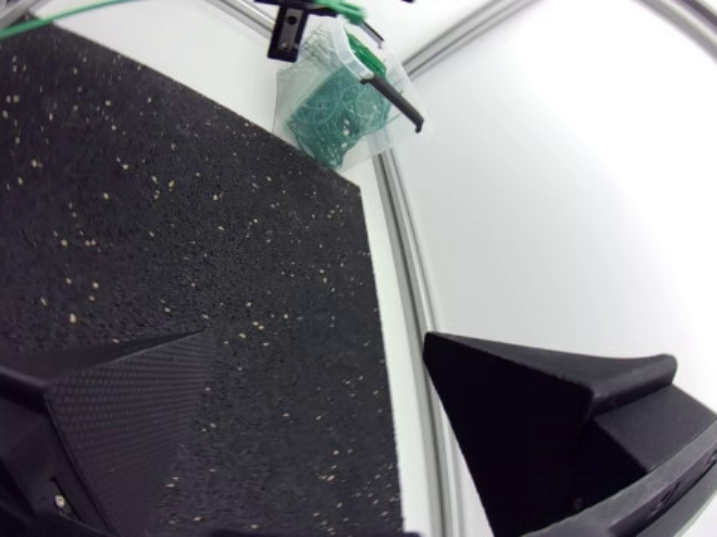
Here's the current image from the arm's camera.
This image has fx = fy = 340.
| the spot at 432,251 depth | 59.3 centimeters. |
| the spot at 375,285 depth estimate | 48.3 centimeters. |
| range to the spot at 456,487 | 39.8 centimeters. |
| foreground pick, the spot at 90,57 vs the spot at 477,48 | The spot at 90,57. |
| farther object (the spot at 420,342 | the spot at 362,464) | The spot at 420,342. |
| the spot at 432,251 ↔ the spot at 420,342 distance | 17.0 centimeters. |
